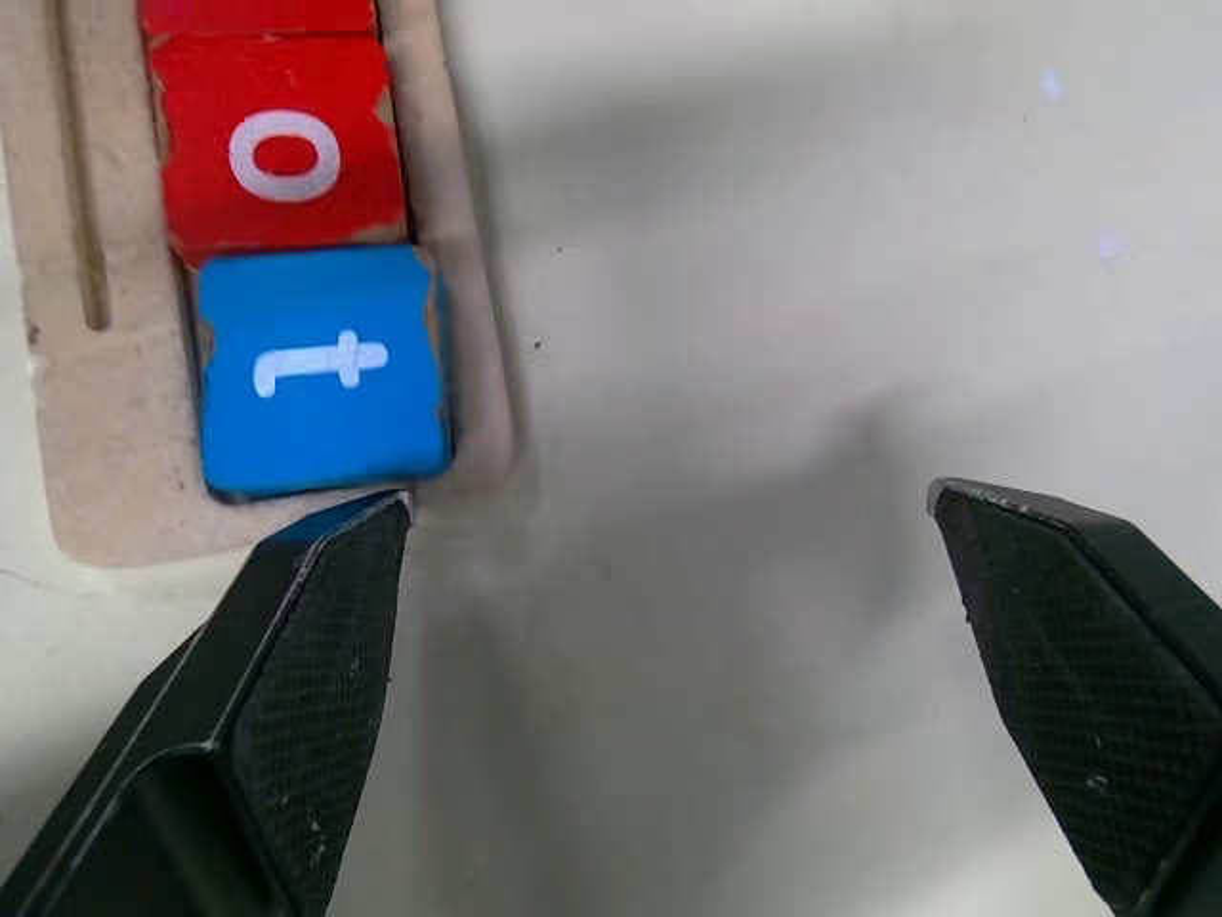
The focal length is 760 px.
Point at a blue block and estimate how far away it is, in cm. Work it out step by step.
Position in the image: (325, 371)
Edges: (203, 379), (441, 363)
Apparent size = √((441 − 203)² + (379 − 363)²) = 239 px
Real size ≈ 3.1 cm
Distance = focal length × real size ÷ apparent size = 760 × 3.1 ÷ 239 = 9.9 cm
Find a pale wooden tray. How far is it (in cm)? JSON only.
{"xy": [128, 501], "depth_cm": 10.3}
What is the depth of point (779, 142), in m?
0.155
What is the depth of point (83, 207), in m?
0.106
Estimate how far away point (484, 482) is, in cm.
12.8
